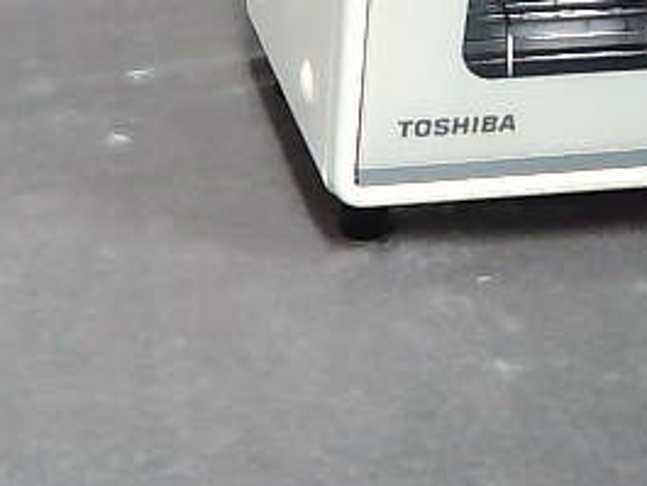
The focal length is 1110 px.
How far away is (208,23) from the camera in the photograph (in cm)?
62.7

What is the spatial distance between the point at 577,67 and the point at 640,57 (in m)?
0.021

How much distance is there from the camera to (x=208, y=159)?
0.479 m

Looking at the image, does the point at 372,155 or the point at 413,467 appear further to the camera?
the point at 372,155

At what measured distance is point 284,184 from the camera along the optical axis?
18.15 inches

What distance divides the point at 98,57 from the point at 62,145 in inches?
4.20

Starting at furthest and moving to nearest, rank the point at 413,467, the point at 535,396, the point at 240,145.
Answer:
the point at 240,145, the point at 535,396, the point at 413,467

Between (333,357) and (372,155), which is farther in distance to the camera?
(372,155)

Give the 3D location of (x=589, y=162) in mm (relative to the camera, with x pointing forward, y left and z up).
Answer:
(408, -93, 28)

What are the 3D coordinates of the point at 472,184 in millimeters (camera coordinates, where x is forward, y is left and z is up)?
(403, -52, 20)

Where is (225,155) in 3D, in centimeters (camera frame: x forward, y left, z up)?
(48.5, 4.3, 3.8)

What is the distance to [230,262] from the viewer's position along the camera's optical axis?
406mm

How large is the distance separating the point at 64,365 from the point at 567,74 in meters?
0.194

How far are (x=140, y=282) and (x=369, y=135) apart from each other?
95 millimetres

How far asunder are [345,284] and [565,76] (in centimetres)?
10.1

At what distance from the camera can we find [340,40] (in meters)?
0.369

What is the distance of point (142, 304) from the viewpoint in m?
0.379

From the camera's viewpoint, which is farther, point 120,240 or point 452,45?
point 120,240

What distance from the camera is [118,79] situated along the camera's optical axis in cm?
55.3

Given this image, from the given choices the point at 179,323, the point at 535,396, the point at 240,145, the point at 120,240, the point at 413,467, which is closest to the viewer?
the point at 413,467

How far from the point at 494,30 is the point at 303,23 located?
8.2cm

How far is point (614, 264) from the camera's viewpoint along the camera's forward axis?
1.363 ft

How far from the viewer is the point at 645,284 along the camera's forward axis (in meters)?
0.404
